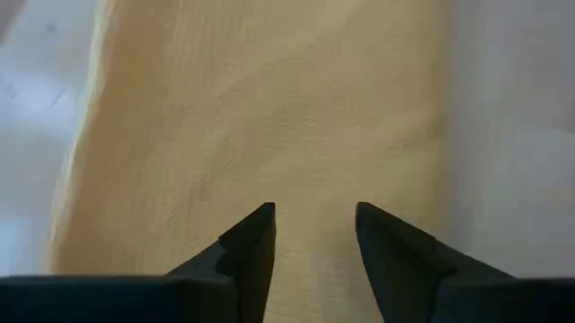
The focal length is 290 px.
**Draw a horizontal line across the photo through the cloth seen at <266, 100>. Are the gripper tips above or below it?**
below

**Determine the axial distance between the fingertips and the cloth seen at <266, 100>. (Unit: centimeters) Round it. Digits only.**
6

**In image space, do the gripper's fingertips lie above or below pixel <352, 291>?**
above

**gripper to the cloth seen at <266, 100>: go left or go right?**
left

